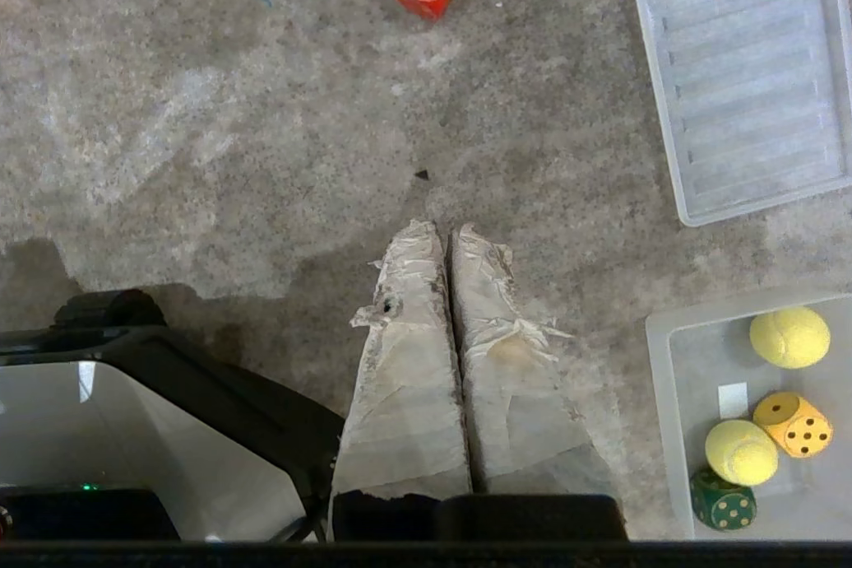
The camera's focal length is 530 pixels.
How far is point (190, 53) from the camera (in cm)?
54.2
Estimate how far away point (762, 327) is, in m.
0.522
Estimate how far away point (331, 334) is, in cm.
59.4
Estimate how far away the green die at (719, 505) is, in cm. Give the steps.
Physical span ≈ 5.1 cm
Endpoints: (710, 527), (730, 483)
Span in pixels = √((730 - 710)² + (527 - 483)²) = 48 px
Depth = focal length · physical span / span in pixels = 530 · 5.1 / 48 = 56.3 cm
